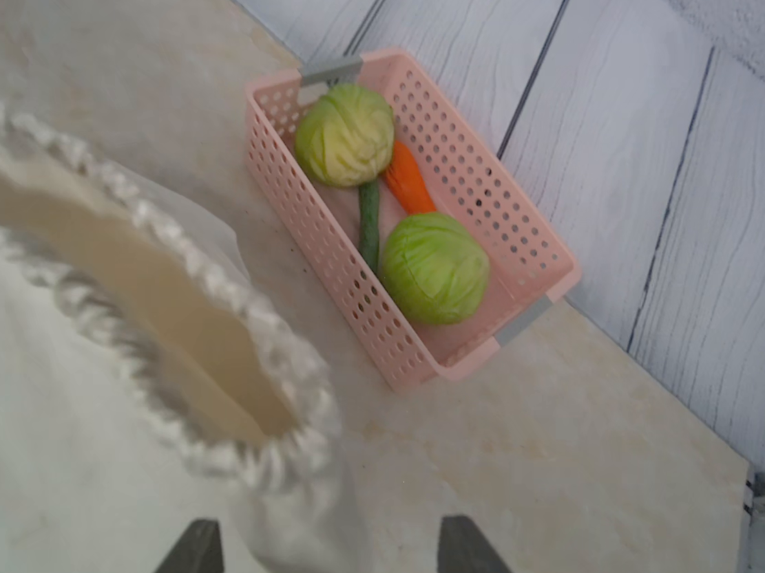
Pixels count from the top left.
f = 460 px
Lateral shift needed to align the end effector with the carrot seen at (406, 186)? Right: 76 mm
remaining end effector advance to the carrot seen at (406, 186)? Approximately 394 mm
